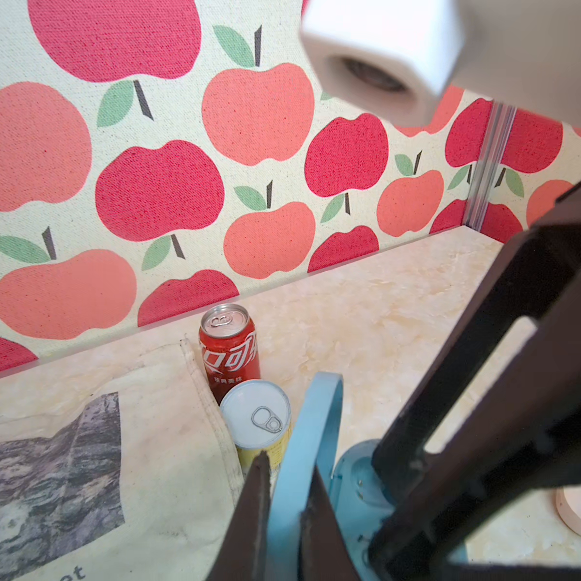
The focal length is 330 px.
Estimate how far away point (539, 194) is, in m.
0.681
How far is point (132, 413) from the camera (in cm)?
34.8
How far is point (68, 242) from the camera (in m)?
0.464
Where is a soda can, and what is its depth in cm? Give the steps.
Location: (226, 329)
Opposite edges: (202, 357), (256, 347)
Size in pixels = √((256 − 202)² + (357 − 347)²) = 55 px
Real size ≈ 6.0 cm
Distance from the camera = focal length × real size ÷ size in pixels = 330 × 6.0 ÷ 55 = 36.0 cm
